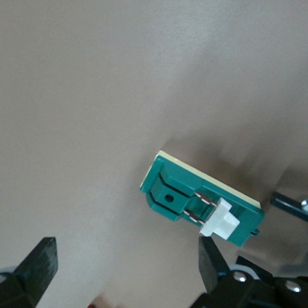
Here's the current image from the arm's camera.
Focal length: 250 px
- the surface at <111, 49> distance from viewpoint (centimeters): 24.5
- range to the switch near <193, 195> (centimeters): 23.4
- the surface at <111, 49> ↔ the switch near <193, 195> distance (centimeters): 16.4
- range to the surface at <218, 297> (centimeters): 8.9
- estimated 3D distance, the surface at <218, 297> to the surface at <151, 258> (centimeters): 23.8
